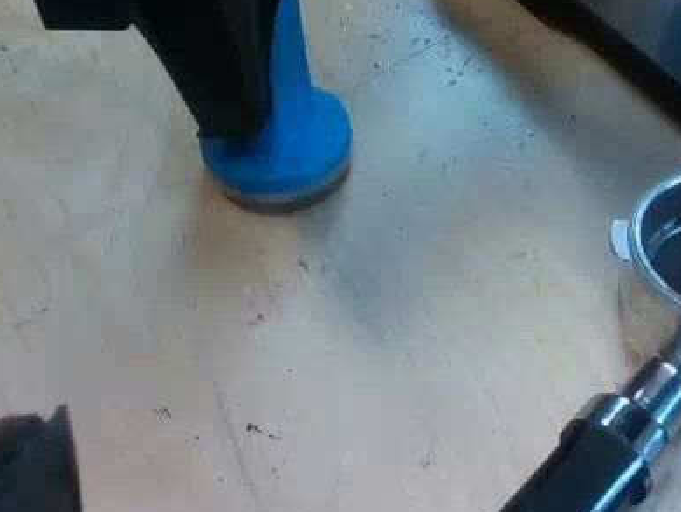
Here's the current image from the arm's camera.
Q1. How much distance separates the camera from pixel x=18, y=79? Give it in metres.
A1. 0.396

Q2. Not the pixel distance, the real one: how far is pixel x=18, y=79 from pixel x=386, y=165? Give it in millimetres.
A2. 143

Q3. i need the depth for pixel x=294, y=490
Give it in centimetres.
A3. 29.3

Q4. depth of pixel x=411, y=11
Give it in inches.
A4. 15.8

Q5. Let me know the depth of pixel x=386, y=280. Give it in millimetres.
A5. 331

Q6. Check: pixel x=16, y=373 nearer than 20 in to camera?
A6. Yes

